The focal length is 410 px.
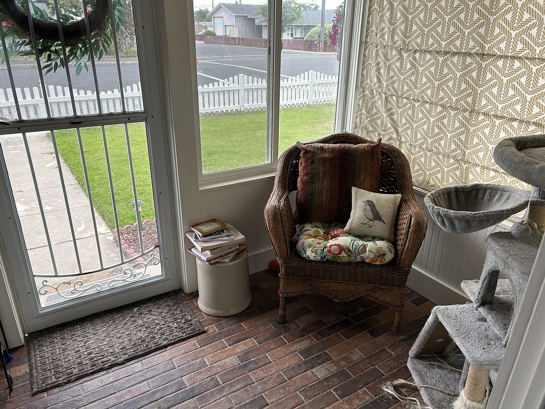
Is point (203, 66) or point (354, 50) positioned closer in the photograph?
point (203, 66)

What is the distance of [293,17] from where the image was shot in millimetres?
2520

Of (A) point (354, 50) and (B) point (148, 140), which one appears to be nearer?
(B) point (148, 140)

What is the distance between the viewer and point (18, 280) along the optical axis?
2132 mm

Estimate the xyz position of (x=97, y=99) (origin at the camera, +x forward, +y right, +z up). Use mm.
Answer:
(2078, -899, 540)

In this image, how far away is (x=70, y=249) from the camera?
2226 mm

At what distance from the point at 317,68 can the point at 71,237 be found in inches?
73.5

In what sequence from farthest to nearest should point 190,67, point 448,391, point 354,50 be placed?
point 354,50 → point 190,67 → point 448,391

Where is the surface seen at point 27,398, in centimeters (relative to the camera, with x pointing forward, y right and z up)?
(185, -112, -89)

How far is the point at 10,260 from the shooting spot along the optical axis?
2.08 metres

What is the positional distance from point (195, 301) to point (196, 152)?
94cm

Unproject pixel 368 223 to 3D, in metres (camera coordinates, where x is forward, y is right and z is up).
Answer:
(2.24, 0.53, -0.10)

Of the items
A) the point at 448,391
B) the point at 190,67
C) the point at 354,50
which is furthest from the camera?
the point at 354,50

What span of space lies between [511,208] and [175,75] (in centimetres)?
168

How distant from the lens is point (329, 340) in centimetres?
222

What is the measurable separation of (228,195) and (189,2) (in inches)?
43.8

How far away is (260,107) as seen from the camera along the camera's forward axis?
259 cm

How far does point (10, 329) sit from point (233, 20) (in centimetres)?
206

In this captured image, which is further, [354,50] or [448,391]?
[354,50]

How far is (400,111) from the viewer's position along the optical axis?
102 inches

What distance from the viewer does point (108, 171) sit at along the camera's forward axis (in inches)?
87.6

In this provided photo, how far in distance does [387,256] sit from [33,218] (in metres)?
1.84

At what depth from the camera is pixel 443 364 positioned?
201 centimetres
